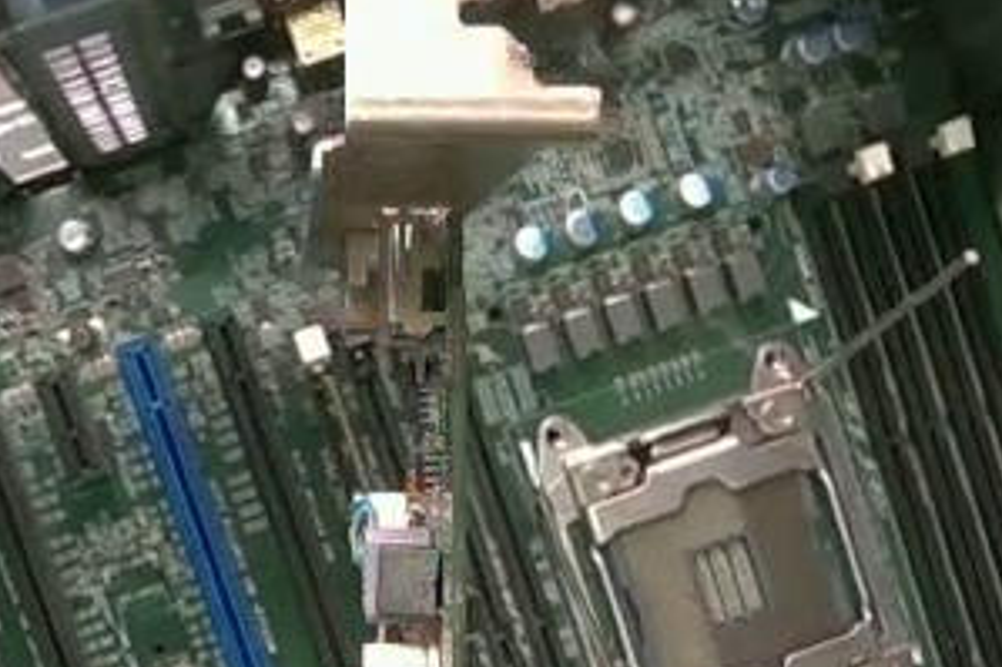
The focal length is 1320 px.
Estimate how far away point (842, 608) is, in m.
0.32
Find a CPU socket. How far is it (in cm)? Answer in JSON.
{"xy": [715, 534], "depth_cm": 31.5}
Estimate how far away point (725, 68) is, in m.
0.31
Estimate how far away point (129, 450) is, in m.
0.31
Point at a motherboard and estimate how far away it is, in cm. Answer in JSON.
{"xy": [792, 651], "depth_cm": 31.6}
